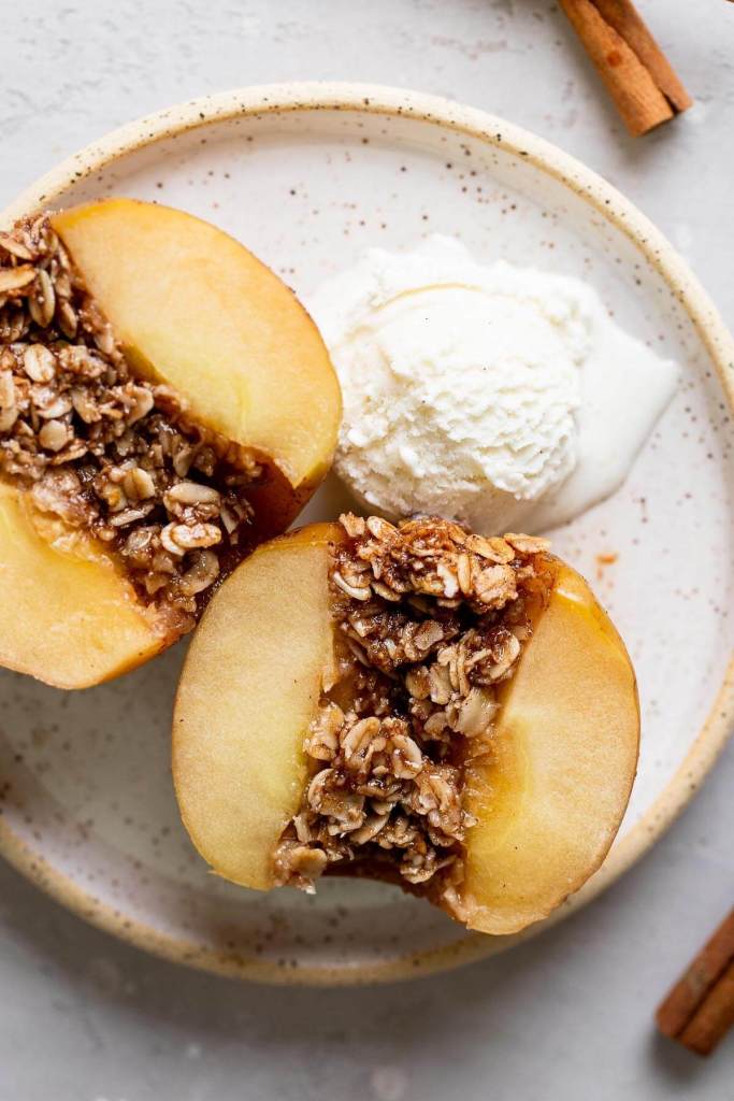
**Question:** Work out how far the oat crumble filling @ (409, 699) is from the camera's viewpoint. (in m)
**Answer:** 0.287

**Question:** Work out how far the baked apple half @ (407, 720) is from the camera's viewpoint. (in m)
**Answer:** 0.288

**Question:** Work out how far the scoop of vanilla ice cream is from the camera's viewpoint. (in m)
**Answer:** 0.313

